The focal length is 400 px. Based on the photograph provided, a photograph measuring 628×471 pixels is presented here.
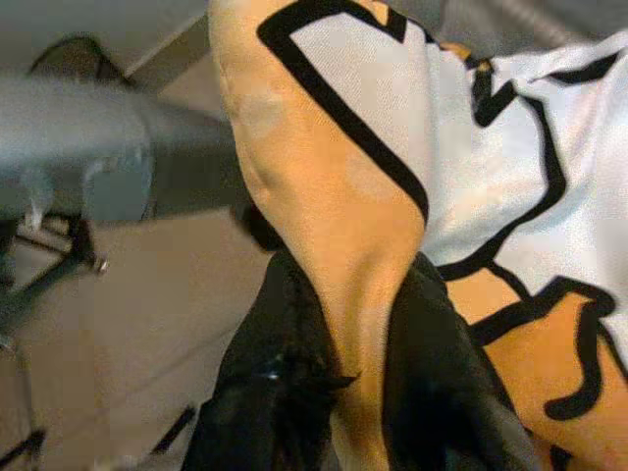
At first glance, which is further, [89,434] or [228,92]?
[89,434]

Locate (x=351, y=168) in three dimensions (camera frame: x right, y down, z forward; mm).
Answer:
(7, -12, 72)

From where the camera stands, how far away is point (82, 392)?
889mm

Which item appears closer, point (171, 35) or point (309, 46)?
point (309, 46)

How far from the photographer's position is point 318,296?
2.63 inches

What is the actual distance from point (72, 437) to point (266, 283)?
3.424 ft

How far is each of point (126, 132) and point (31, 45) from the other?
0.897 m

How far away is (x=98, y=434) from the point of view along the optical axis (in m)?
0.854

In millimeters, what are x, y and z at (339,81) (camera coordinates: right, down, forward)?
(5, -29, 76)

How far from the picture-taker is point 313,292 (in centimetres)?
6.8

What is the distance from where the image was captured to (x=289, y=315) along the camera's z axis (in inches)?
2.40

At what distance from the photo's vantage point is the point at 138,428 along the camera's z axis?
32.67 inches

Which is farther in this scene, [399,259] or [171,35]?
[171,35]

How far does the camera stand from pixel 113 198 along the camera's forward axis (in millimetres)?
254

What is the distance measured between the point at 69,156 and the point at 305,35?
20.1cm

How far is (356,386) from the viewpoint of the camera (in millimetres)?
66

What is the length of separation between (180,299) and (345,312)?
0.863 metres

